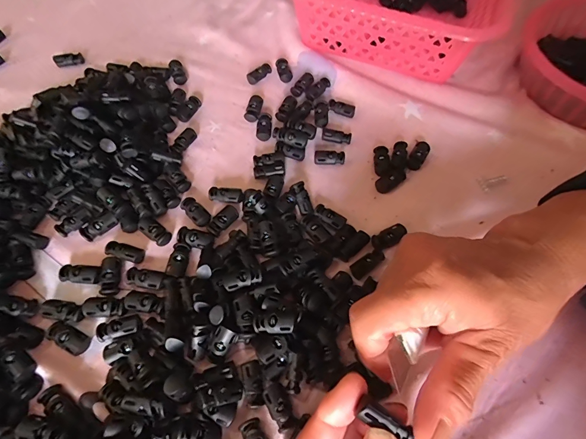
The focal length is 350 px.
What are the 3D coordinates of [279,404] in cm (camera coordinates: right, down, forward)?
(-0.8, 11.5, 21.8)

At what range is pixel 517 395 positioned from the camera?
226 millimetres

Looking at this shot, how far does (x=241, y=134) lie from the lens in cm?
33.6

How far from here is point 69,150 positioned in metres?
0.296

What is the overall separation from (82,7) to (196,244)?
36.0 cm

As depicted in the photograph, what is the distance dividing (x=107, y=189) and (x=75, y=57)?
19.1 cm

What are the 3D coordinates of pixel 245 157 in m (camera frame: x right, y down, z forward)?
(-0.043, -0.057, 0.322)

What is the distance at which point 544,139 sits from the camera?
0.325m

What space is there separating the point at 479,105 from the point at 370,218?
0.172m

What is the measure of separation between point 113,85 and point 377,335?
322mm

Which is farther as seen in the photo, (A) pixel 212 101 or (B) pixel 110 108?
(A) pixel 212 101

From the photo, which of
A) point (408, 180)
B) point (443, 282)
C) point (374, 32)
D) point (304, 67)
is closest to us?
point (443, 282)

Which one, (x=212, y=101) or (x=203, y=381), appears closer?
(x=203, y=381)

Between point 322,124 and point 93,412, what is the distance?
11.13 inches

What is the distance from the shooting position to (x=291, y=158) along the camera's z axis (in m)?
0.319

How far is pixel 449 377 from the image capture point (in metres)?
0.164

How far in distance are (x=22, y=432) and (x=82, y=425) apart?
30mm

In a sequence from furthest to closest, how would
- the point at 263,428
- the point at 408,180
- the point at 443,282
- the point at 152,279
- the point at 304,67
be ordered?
the point at 304,67 > the point at 408,180 > the point at 152,279 > the point at 263,428 > the point at 443,282

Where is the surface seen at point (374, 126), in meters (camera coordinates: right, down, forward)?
(0.079, -0.090, 0.339)

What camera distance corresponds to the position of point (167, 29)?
0.409 meters

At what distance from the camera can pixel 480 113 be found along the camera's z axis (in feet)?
1.108

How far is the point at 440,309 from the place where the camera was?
16.8cm
